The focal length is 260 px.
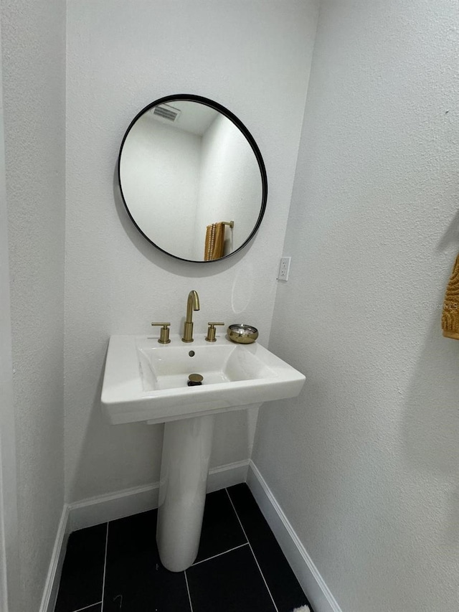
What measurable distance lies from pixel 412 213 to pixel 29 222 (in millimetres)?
913

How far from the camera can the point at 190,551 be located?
38.3 inches

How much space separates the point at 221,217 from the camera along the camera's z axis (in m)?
1.04

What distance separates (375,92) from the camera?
0.77m

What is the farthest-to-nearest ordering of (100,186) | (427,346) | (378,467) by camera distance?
(100,186) > (378,467) > (427,346)

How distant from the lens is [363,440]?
0.78 metres

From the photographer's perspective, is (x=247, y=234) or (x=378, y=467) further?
(x=247, y=234)

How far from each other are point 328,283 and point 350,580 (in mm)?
932

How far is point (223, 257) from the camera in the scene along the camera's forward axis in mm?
1057

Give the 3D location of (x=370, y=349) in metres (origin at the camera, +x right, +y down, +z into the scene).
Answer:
(0.42, 0.13, 0.76)

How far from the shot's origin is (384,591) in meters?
0.70

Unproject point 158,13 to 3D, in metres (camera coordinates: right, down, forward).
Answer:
(-0.23, -0.95, 0.84)

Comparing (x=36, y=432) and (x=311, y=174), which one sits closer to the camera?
(x=36, y=432)

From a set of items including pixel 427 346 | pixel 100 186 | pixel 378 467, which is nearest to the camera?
pixel 427 346

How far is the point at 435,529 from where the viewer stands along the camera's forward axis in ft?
1.96

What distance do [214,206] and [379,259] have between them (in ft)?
2.05

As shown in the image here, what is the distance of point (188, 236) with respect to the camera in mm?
1008

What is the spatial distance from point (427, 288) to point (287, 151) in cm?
81

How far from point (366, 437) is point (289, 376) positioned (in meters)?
0.28

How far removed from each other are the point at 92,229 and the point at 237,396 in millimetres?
734

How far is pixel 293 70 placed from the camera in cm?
104

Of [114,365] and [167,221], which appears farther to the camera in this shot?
[167,221]

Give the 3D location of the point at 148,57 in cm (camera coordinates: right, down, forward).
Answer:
(-27, -82, 85)
